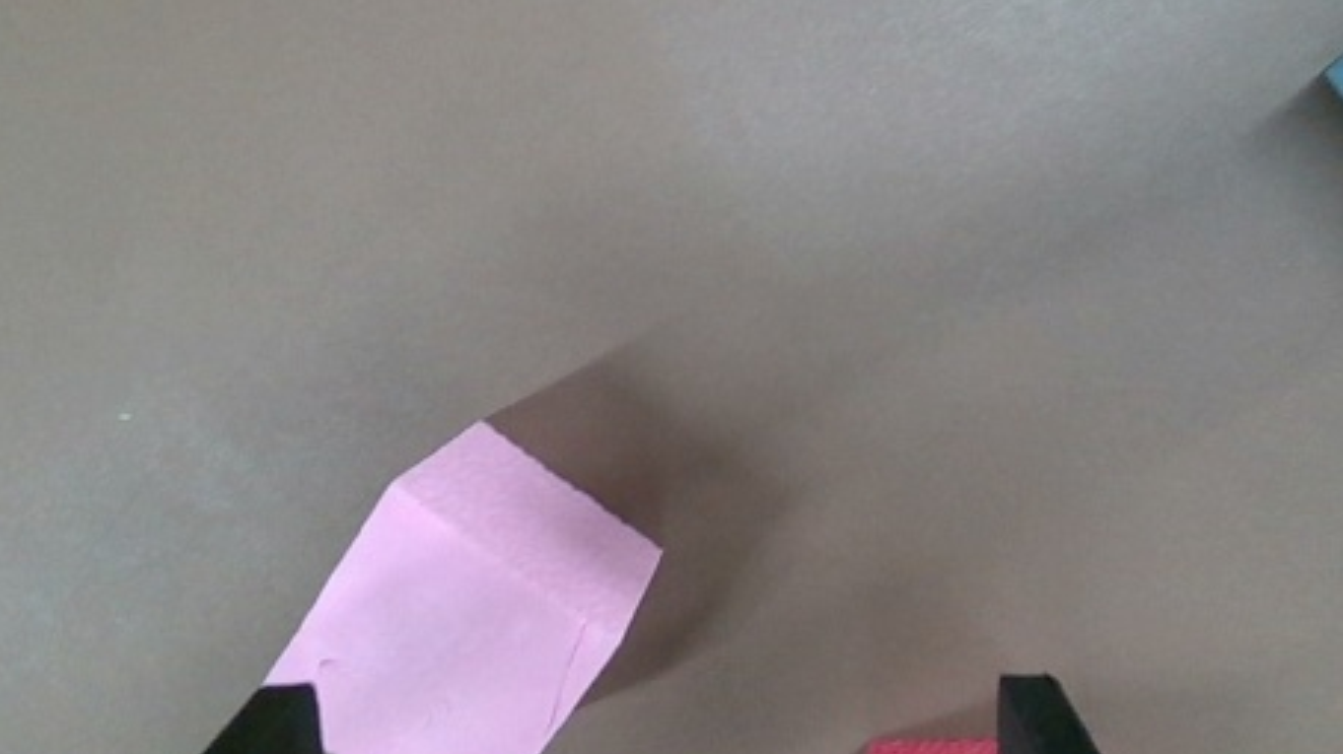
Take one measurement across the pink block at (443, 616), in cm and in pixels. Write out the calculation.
Real span ≈ 6.0 cm
Opposite edges: (350, 548), (573, 710)
Span in pixels = √((573 − 350)² + (710 − 548)²) = 276 px
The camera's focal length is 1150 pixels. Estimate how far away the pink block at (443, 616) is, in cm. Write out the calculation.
Distance from the camera = focal length × real span / span in pixels = 1150 × 6.0 / 276 = 25.0 cm
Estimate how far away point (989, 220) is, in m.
0.283
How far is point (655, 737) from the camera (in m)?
0.308
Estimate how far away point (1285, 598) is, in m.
0.287
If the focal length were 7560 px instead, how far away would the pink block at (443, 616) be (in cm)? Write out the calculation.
Distance from the camera = focal length × real span / span in pixels = 7560 × 6.0 / 276 = 164.3 cm
